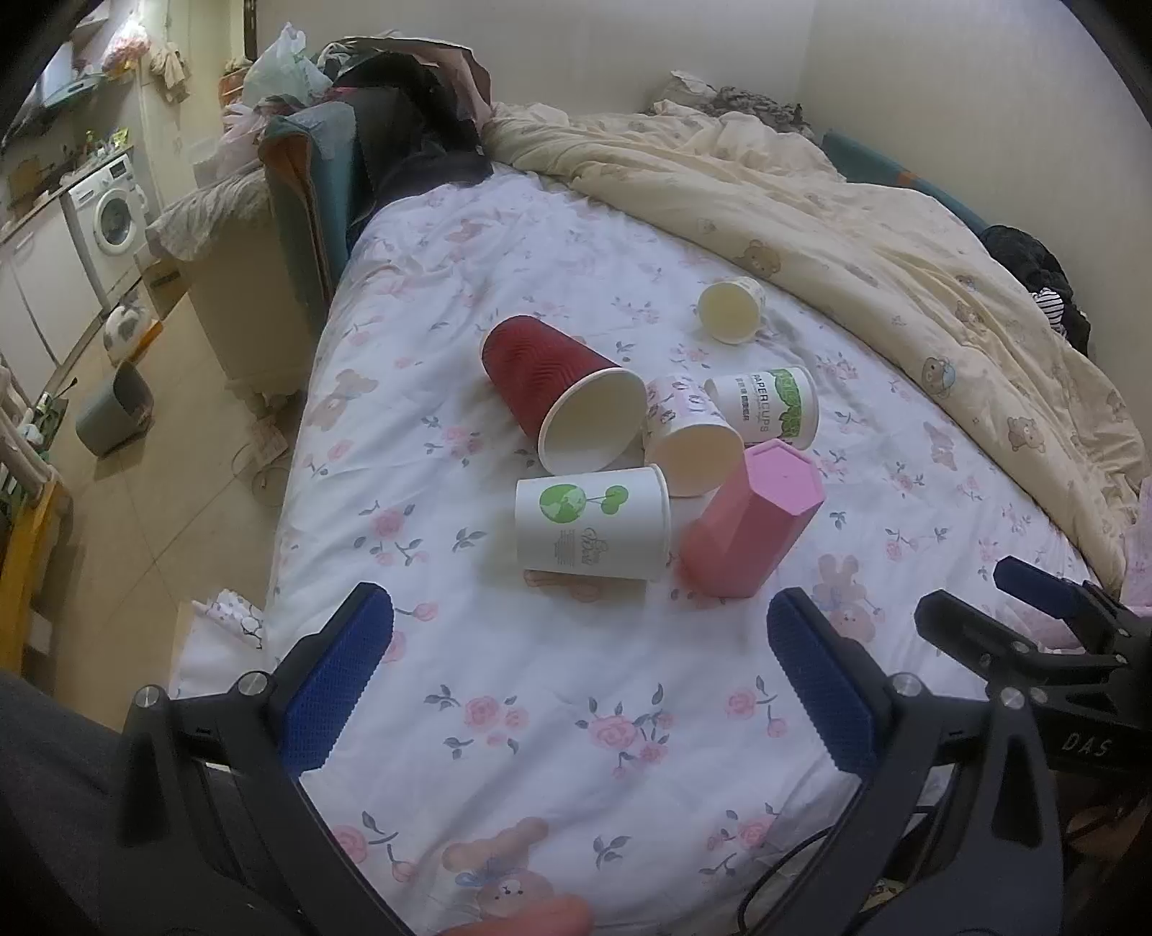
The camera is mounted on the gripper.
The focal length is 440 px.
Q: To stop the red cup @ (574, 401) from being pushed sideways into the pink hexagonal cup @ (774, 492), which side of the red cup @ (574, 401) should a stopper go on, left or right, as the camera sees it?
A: right
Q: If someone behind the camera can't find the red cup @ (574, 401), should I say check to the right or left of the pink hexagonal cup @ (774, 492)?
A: left
